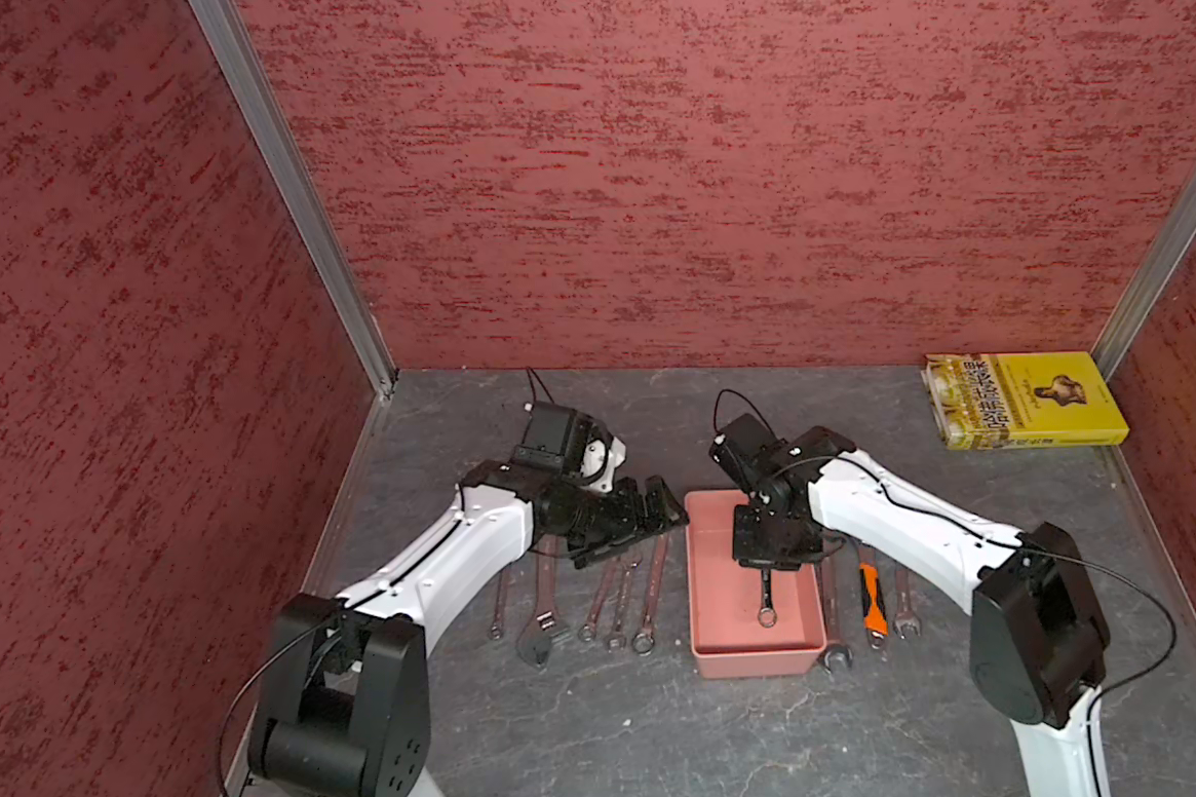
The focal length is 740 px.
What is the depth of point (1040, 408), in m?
1.150
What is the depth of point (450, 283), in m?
1.130
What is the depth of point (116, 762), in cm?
70.9
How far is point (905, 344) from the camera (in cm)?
123.1
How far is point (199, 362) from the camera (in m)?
0.820
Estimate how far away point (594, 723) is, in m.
0.874
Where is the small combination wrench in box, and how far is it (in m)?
(497, 632), 0.943 m
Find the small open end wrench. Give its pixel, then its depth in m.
(616, 639), 0.935 m
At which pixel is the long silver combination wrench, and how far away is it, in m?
(836, 649), 0.928 m
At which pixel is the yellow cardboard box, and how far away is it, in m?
(1055, 397), 1.167 m
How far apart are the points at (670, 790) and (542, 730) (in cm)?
16.6
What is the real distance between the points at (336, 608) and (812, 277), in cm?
84.0
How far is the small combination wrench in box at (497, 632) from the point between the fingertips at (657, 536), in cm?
24.8
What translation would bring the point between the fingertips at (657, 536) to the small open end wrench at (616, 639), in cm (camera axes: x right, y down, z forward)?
-5.5, 13.5, 4.3
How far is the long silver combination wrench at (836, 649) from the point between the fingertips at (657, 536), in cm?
26.7
